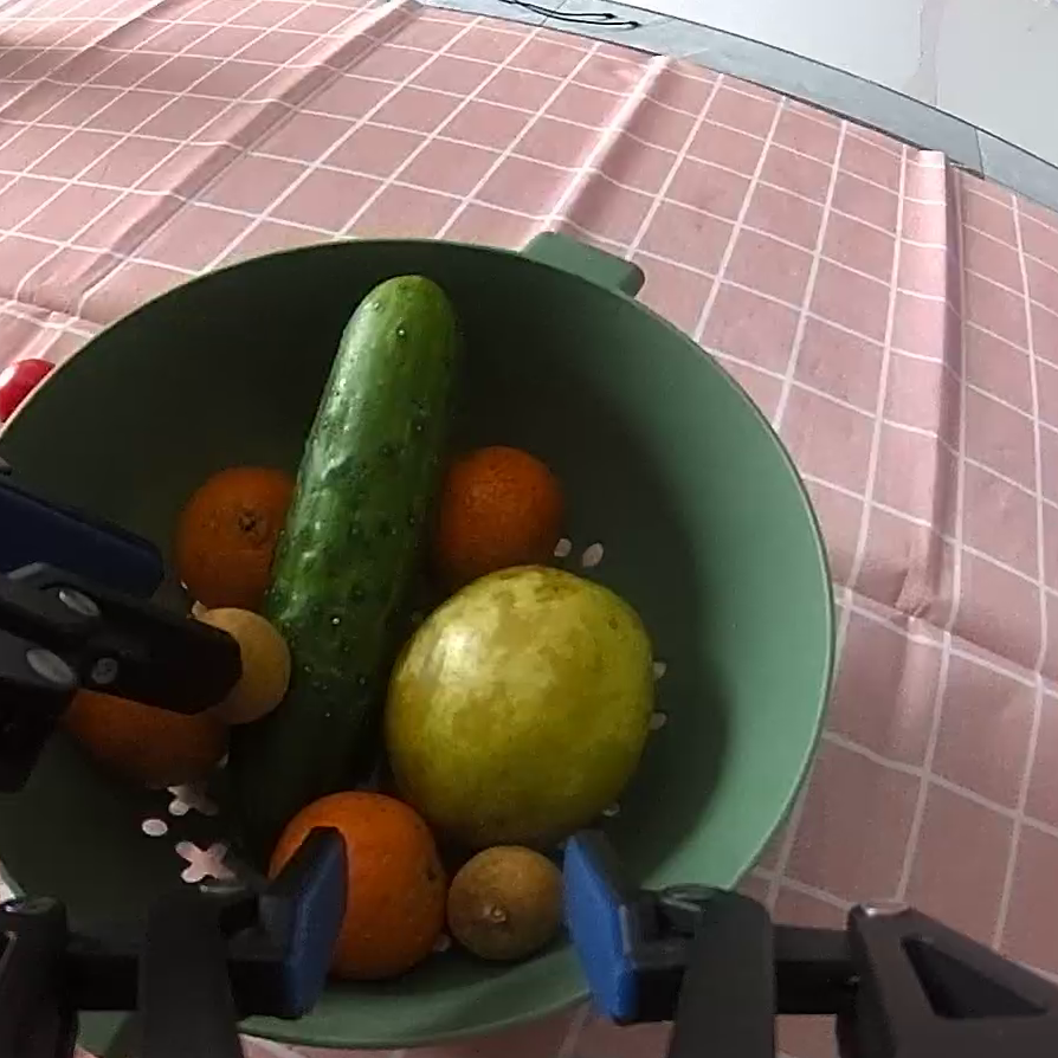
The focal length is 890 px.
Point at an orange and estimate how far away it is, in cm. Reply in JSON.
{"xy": [397, 879], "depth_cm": 17.9}
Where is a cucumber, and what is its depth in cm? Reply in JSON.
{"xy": [350, 549], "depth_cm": 20.1}
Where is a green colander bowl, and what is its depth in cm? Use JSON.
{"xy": [685, 501], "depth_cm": 22.2}
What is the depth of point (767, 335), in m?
0.320
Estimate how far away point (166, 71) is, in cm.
41.7
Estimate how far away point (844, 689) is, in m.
0.250
